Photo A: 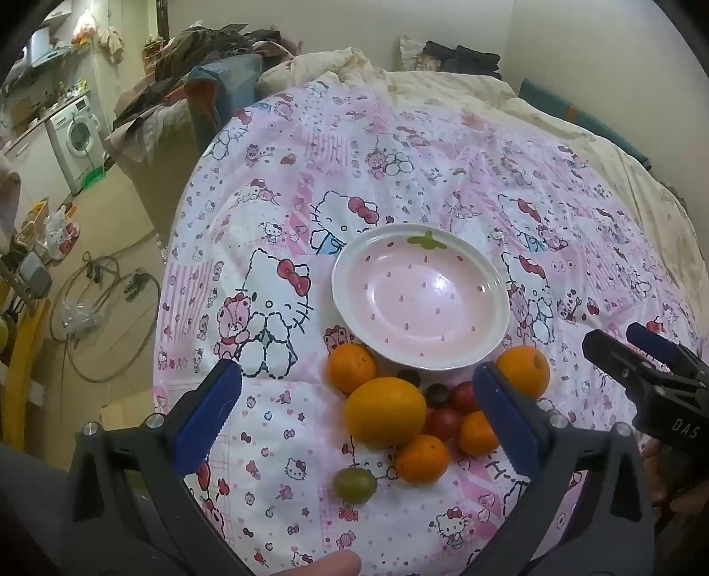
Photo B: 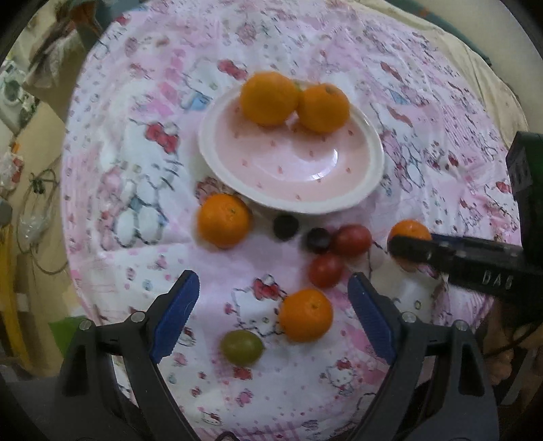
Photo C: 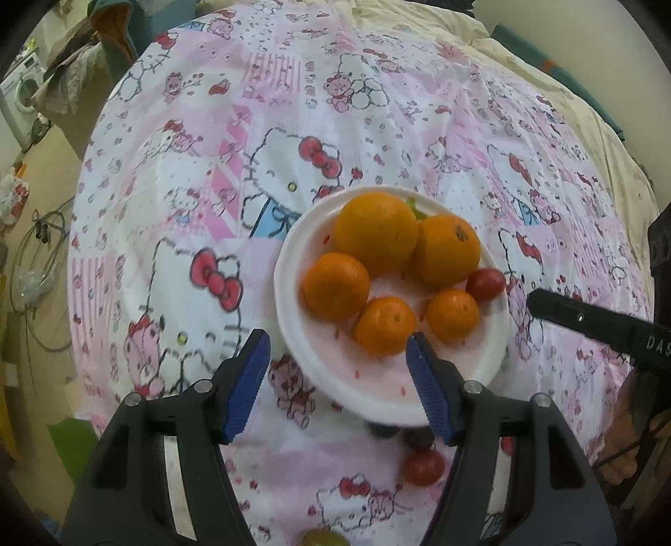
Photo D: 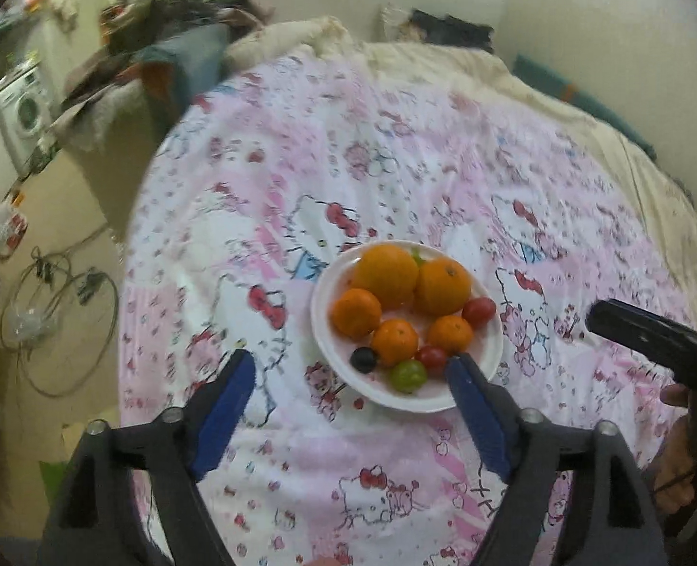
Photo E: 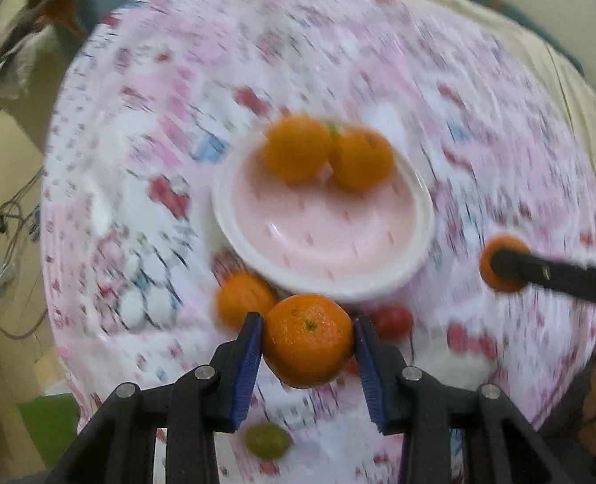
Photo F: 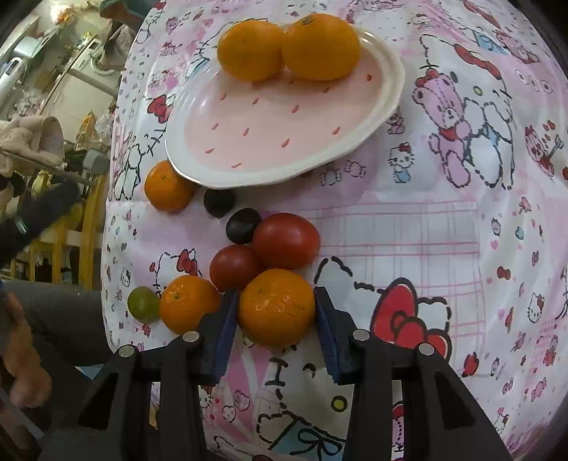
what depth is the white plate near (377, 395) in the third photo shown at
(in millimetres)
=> 157 mm.
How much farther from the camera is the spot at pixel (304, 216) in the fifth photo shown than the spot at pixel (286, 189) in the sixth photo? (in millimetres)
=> 102 mm.
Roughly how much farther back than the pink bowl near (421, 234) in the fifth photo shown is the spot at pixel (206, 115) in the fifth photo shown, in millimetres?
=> 40 mm.
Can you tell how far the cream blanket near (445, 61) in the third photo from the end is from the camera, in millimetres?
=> 944 mm.
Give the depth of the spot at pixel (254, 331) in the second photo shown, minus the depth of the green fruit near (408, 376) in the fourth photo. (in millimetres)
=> -87 mm.
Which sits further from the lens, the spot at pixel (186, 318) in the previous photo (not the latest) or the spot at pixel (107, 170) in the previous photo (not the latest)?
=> The spot at pixel (107, 170) in the previous photo (not the latest).
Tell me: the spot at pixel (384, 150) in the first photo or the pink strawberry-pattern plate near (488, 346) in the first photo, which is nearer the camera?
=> The pink strawberry-pattern plate near (488, 346) in the first photo.
